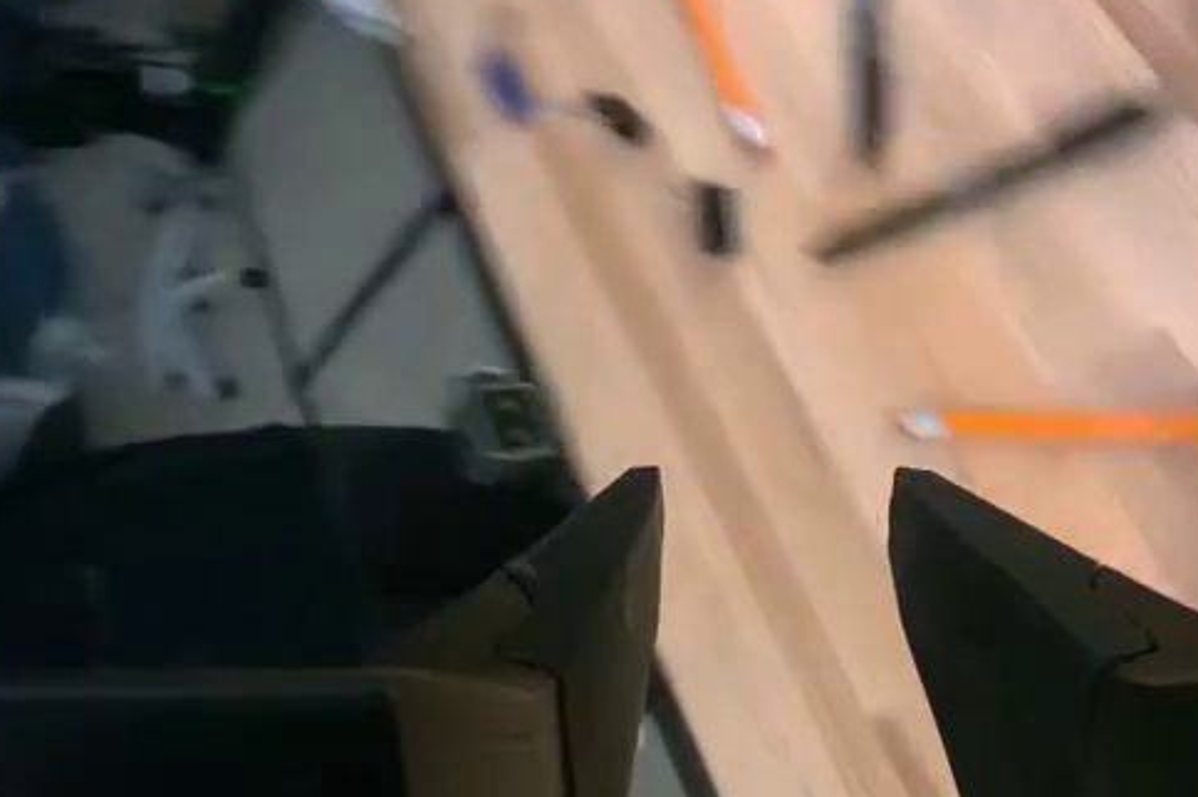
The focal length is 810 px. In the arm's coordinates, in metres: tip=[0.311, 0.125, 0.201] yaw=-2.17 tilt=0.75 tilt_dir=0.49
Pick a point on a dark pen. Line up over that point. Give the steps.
Dark pen: pixel (1105, 127)
Going straight down, the gripper lands at: (1142, 404)
Offset right in the image: about -0.014 m
Offset up in the image: about 0.096 m
Image right, in the arm's axes = (cos(yaw), sin(yaw)) = (cos(-2.17), sin(-2.17)) = (-0.564, -0.826)
Image up, in the arm's axes = (-sin(yaw), cos(yaw)) = (0.826, -0.564)
Move = offset right * image right + offset up * image up = -0.014 * (-0.564, -0.826) + 0.096 * (0.826, -0.564) = (0.087, -0.043) m
Goal = tip + move = (0.311, 0.125) + (0.087, -0.043) = (0.398, 0.082) m
Distance to move = sqrt(0.087^2 + (-0.043)^2) = 0.097 m
Lined up to begin with (within 0.02 m)? 0.097 >= 0.02, so no
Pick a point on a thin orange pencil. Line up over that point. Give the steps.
Thin orange pencil: pixel (736, 102)
Going straight down, the gripper lands at: (1142, 404)
Offset right in the image: about -0.172 m
Offset up in the image: about 0.132 m
Image right, in the arm's axes = (cos(yaw), sin(yaw)) = (cos(-2.17), sin(-2.17)) = (-0.564, -0.826)
Image up, in the arm's axes = (-sin(yaw), cos(yaw)) = (0.826, -0.564)
Move = offset right * image right + offset up * image up = -0.172 * (-0.564, -0.826) + 0.132 * (0.826, -0.564) = (0.206, 0.068) m
Goal = tip + move = (0.311, 0.125) + (0.206, 0.068) = (0.517, 0.193) m
Distance to move = sqrt(0.206^2 + 0.068^2) = 0.217 m
Lined up to begin with (within 0.02 m)? 0.217 >= 0.02, so no
